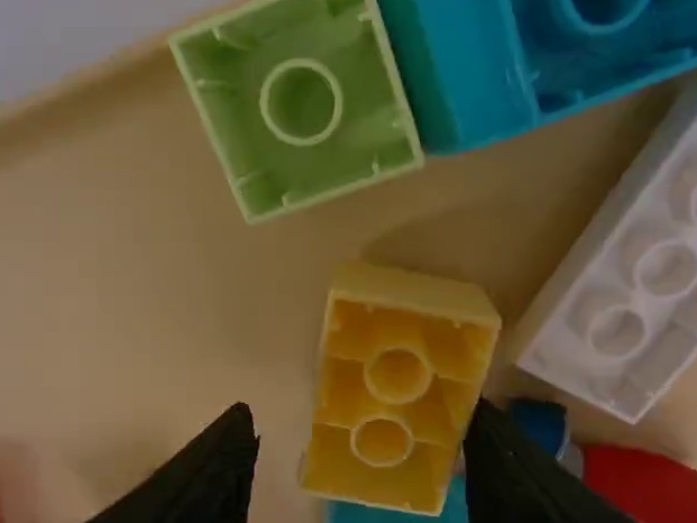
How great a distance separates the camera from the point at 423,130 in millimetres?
79

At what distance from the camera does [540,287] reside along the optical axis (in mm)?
101

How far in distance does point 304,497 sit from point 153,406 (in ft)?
0.16

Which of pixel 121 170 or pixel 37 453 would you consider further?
pixel 37 453

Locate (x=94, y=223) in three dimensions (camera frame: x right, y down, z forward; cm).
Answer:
(-6.1, -0.9, 10.5)

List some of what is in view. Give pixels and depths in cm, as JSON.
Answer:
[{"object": "green block", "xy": [301, 103], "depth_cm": 7.8}, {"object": "upturned yellow block", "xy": [399, 375], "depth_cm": 8.7}, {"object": "white block", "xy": [640, 293], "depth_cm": 8.8}]

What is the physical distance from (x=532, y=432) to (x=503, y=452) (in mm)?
35

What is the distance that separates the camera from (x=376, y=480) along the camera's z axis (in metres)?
0.09

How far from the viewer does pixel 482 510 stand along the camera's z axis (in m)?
0.08

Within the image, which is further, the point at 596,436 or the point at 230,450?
the point at 596,436

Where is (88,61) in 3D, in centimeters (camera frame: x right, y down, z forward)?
(-5.5, -4.2, 9.2)

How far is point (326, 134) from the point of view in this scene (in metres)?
0.07

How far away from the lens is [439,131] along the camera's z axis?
7.6 cm

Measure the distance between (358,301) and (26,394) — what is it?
103 millimetres

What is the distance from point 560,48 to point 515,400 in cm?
7.8

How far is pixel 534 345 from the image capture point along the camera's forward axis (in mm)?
93

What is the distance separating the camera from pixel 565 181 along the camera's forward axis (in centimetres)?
9.4

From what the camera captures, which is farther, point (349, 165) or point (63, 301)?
point (63, 301)
